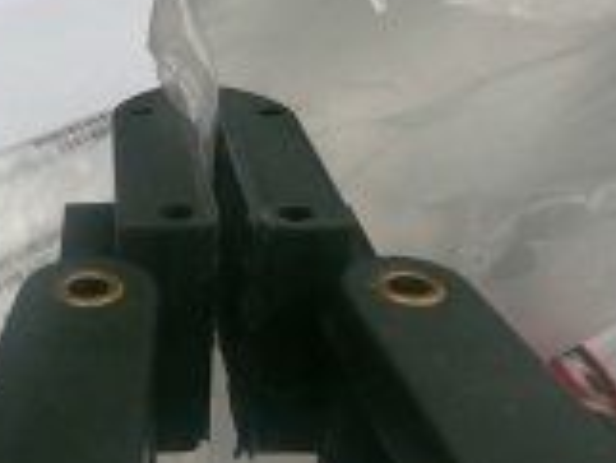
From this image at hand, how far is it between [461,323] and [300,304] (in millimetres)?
17

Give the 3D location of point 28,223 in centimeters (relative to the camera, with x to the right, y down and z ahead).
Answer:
(-10.6, -0.3, 30.2)

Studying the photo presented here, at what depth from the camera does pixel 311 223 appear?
0.274 feet

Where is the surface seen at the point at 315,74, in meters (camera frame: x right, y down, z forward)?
(0.001, -0.031, 0.165)

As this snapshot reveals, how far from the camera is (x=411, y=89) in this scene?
174 millimetres

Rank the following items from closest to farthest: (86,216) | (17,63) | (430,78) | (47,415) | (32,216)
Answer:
(47,415)
(86,216)
(430,78)
(32,216)
(17,63)

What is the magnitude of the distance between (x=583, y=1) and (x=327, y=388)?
0.418 feet

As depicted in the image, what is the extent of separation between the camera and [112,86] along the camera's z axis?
39.0 centimetres

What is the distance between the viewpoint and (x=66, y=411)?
0.198 ft

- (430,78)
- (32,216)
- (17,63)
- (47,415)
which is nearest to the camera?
(47,415)

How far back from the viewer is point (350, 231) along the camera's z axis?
0.09 m

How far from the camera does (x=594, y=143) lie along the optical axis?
0.617 ft

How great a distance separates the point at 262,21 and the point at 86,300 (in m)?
0.09

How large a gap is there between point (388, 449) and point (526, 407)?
0.01 meters

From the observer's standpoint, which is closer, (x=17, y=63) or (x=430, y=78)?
(x=430, y=78)

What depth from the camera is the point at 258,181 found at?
0.295 ft

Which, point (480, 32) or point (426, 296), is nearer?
point (426, 296)

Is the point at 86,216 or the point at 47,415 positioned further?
the point at 86,216

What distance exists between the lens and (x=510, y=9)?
6.98 inches

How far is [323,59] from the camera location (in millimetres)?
165

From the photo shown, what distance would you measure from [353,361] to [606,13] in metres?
0.14

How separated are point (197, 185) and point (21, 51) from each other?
0.33 m

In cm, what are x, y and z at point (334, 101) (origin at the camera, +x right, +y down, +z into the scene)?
(0.5, -2.6, 16.9)
